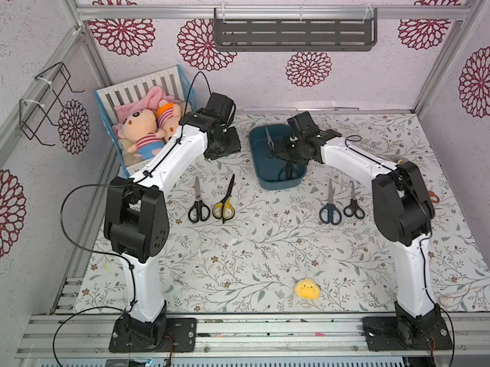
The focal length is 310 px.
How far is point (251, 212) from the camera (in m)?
0.97
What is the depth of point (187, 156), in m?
0.60
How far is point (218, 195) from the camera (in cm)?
101.2
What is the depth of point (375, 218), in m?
0.61
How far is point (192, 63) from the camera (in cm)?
112.4
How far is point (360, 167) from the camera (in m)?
0.63
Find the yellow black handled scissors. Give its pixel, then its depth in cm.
(224, 209), 96.7 cm
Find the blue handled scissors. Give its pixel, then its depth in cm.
(329, 213), 96.2 cm
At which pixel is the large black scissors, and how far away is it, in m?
(199, 211), 0.968 m
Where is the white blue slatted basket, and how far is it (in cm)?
(140, 114), 99.5 cm
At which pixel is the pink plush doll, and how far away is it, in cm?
(136, 122), 98.5 cm
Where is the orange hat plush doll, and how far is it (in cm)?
(169, 114), 104.2 cm
